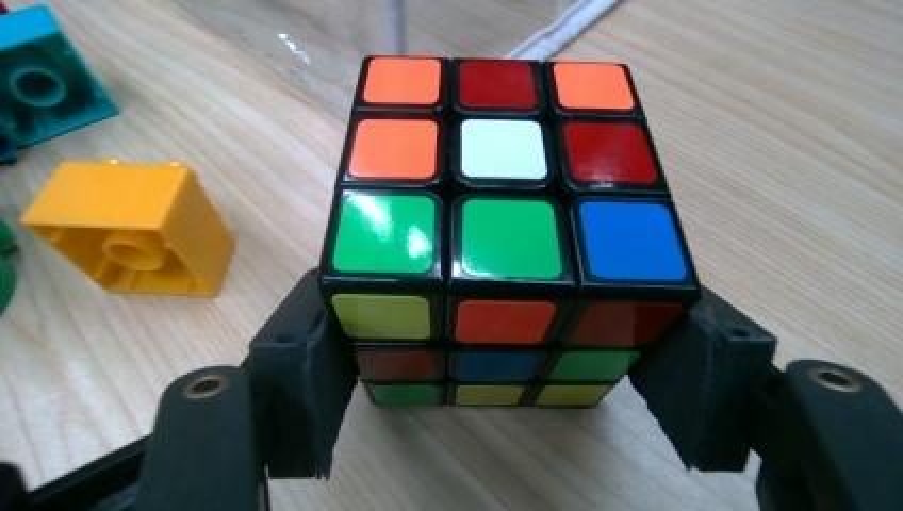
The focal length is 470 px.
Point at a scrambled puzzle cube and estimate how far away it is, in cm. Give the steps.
Location: (510, 275)
Endpoints: (329, 232), (680, 232)
Span in the image = 680 - 329 = 351 px
Physical span ≈ 5.0 cm
Distance = focal length * physical span / span in the image = 470 * 5.0 / 351 = 6.7 cm
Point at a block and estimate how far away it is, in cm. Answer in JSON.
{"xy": [126, 218], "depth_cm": 10.2}
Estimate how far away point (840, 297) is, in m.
0.13
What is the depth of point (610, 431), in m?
0.11
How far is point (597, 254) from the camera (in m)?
0.06
